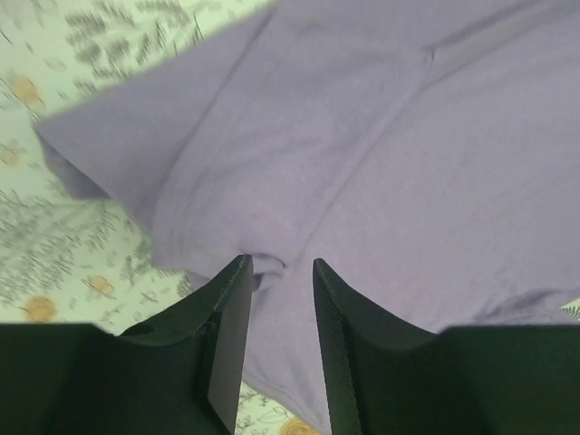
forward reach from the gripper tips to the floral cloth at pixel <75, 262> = 5.0 centimetres.
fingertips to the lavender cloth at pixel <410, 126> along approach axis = 13.7 centimetres.
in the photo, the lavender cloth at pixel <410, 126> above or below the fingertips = Above.
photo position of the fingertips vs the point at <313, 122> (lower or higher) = Lower.
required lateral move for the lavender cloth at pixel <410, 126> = Right.
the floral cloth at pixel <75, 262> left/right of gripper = Left.
